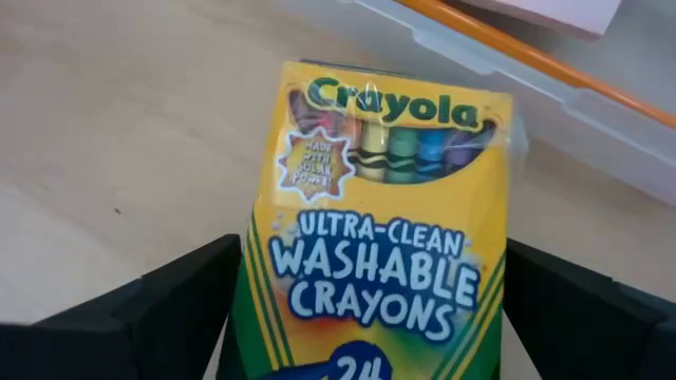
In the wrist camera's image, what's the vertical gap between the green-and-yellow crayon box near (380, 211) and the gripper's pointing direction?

18 mm up

